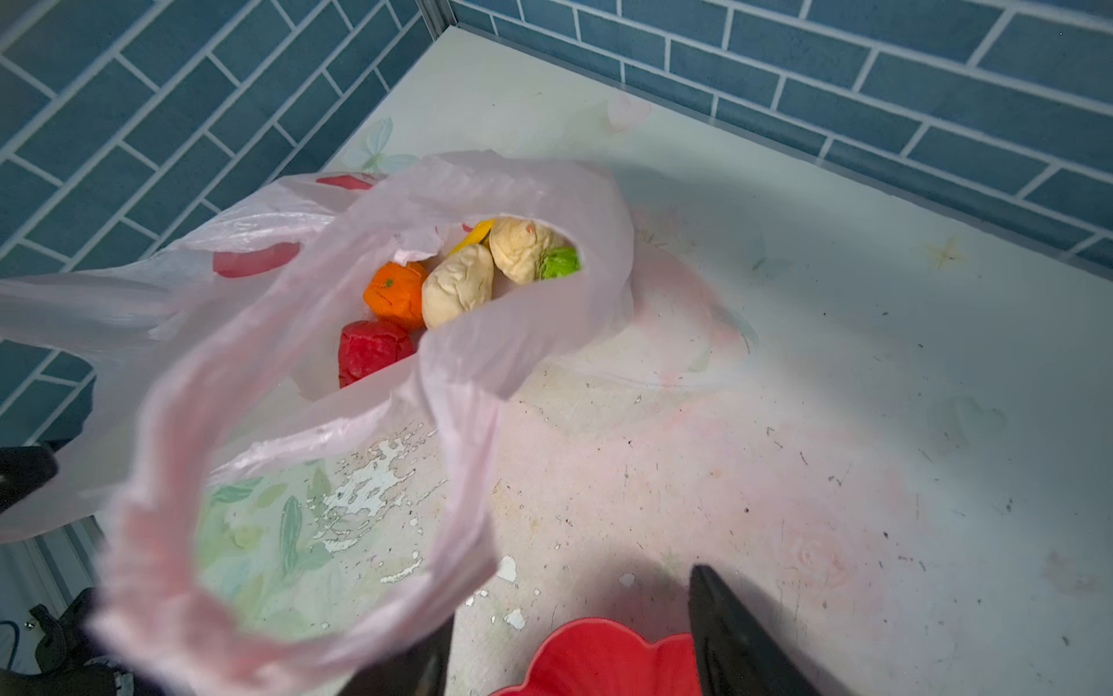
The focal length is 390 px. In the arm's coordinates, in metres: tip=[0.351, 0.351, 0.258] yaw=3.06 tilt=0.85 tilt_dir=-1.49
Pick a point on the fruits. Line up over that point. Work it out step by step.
Fruits: at (457, 285)
Where the gripper would land: (618, 543)
Gap right in the picture ≈ -0.118 m
Gap up in the picture ≈ 0.189 m
Picture right, in the arm's axes = (cos(yaw), sin(yaw)) = (cos(3.06), sin(3.06)) = (-0.997, 0.082)
Picture up, in the arm's axes = (-sin(yaw), cos(yaw)) = (-0.082, -0.997)
Move = gap right × picture right + gap up × picture up = -0.118 × (-0.997, 0.082) + 0.189 × (-0.082, -0.997) = (0.102, -0.198) m
Target = tip + move = (0.351, 0.351) + (0.102, -0.198) = (0.453, 0.153) m
Length of the move = √(0.102² + (-0.198)²) = 0.223 m
Lined up already (within 0.02 m)? 0.223 ≥ 0.02, so no
